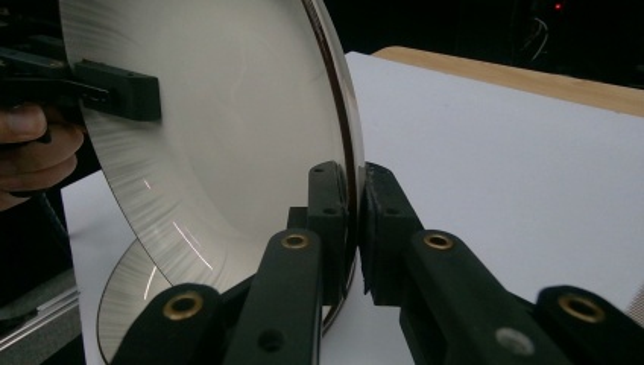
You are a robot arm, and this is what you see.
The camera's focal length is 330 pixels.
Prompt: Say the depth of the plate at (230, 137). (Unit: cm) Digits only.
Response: 15.9

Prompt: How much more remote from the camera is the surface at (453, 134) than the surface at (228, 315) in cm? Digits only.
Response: 28.6

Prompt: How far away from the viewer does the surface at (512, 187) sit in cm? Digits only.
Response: 27.6

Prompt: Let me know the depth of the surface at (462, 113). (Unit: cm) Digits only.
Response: 37.6

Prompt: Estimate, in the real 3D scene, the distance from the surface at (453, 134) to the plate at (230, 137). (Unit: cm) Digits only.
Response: 26.6

